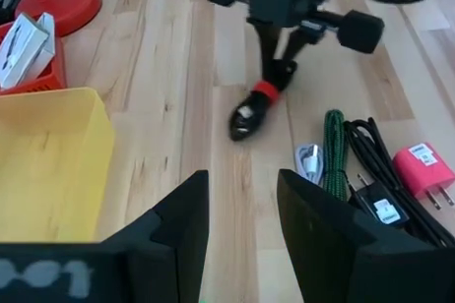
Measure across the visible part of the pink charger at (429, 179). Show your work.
Real size ≈ 6.8 cm
Edge pixels: (404, 149), (451, 205)
Size in the image = √((451 − 404)² + (205 − 149)²) = 73 px
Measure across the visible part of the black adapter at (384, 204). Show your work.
Real size ≈ 6.3 cm
Edge pixels: (348, 184), (409, 219)
Size in the image = √((409 − 348)² + (219 − 184)²) = 70 px
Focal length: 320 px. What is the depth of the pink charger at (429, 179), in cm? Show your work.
Depth = focal length × real size ÷ size in the image = 320 × 6.8 ÷ 73 = 29.8 cm
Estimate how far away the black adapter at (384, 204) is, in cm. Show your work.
Depth = focal length × real size ÷ size in the image = 320 × 6.3 ÷ 70 = 28.8 cm
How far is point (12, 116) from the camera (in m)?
0.382
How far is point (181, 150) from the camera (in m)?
0.364
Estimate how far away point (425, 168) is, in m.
0.275
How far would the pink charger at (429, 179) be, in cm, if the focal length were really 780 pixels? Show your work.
Depth = focal length × real size ÷ size in the image = 780 × 6.8 ÷ 73 = 72.7 cm
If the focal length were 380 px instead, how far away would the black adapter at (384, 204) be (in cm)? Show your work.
Depth = focal length × real size ÷ size in the image = 380 × 6.3 ÷ 70 = 34.2 cm
